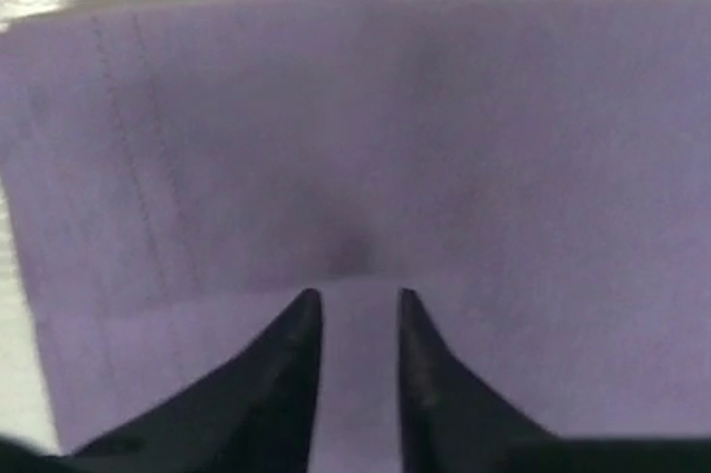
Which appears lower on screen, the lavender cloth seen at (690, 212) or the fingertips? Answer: the fingertips
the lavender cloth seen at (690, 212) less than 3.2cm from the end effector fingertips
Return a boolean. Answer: false
